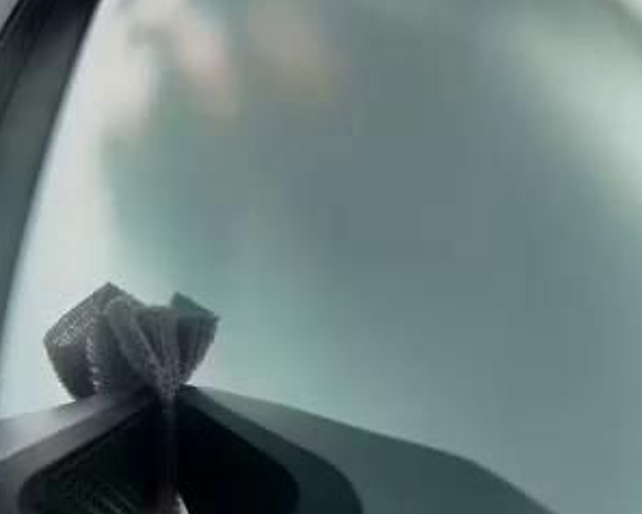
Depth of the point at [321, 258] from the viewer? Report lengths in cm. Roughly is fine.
About 13 cm.
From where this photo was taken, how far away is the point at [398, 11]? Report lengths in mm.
About 143 mm.
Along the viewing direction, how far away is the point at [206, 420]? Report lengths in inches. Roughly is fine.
About 3 in.
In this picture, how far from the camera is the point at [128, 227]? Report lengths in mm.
About 165 mm.
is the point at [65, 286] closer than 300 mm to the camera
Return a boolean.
True
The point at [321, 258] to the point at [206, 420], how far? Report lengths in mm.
About 70 mm.
